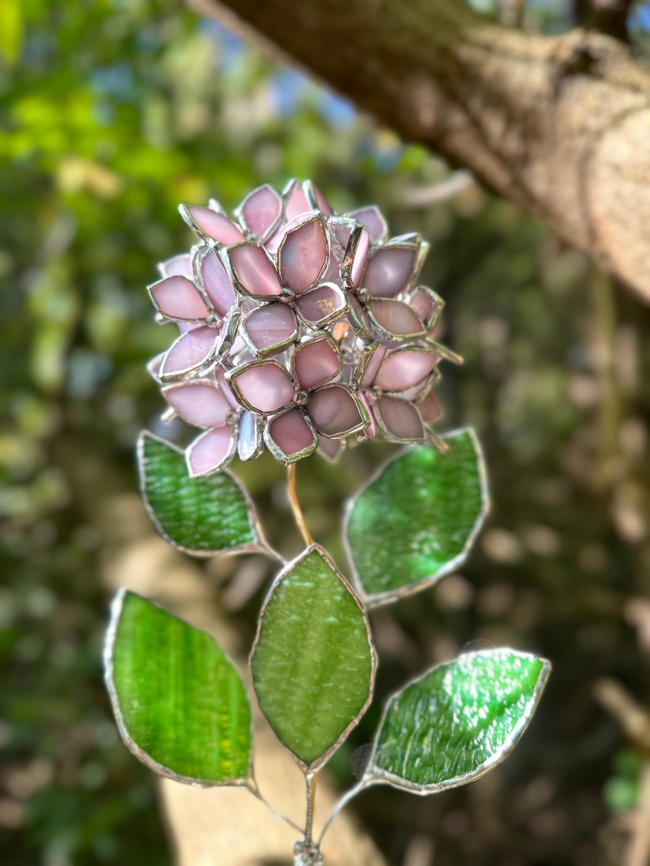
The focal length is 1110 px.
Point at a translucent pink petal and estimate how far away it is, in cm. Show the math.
Position in the image: (302, 256)
Opposite edges: (293, 291), (315, 216)
Size in pixels = √((315 - 293)² + (291 - 216)²) = 78 px
Physical size ≈ 2.5 cm
Depth = focal length × physical size / size in pixels = 1110 × 2.5 / 78 = 35.6 cm
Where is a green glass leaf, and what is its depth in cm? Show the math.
Position in the image: (313, 657)
Opposite edges: (313, 545), (313, 768)
Size in pixels = 768 - 545 = 223 px
Physical size ≈ 7.6 cm
Depth = focal length × physical size / size in pixels = 1110 × 7.6 / 223 = 37.8 cm
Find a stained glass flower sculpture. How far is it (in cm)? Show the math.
Position in the image: (297, 332)
Opposite edges: (157, 308), (456, 357)
Size in pixels = √((456 - 157)² + (357 - 308)²) = 303 px
Physical size ≈ 10.4 cm
Depth = focal length × physical size / size in pixels = 1110 × 10.4 / 303 = 38.1 cm
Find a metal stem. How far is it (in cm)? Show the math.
Position in the image: (297, 507)
Opposite edges: (288, 466), (307, 546)
Size in pixels = √((307 - 288)² + (546 - 466)²) = 82 px
Physical size ≈ 3.0 cm
Depth = focal length × physical size / size in pixels = 1110 × 3.0 / 82 = 40.6 cm
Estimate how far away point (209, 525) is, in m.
0.425
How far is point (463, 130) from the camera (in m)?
0.519
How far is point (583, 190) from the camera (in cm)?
47.2
